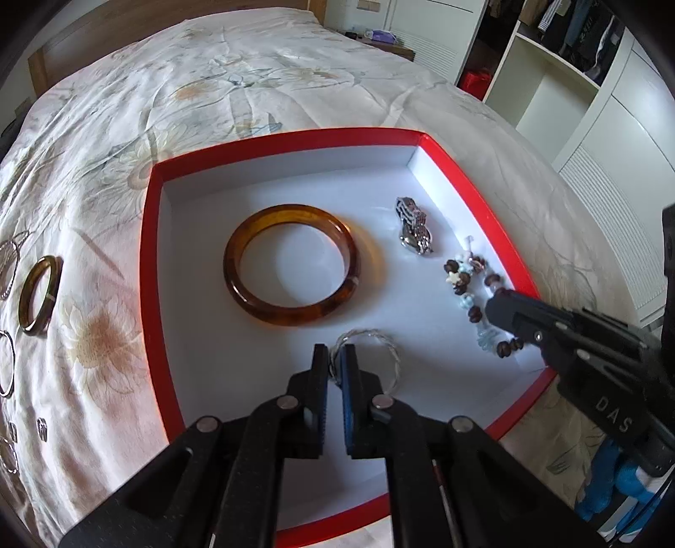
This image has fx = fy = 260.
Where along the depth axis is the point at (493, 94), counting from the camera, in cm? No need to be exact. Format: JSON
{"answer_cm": 89}

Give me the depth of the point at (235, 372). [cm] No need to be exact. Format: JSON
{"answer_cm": 12}

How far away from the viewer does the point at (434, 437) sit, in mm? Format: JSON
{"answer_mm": 64}

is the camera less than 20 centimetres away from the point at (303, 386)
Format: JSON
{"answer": true}

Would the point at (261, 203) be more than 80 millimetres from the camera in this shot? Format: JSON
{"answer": true}

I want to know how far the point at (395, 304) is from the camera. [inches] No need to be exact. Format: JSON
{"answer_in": 6}

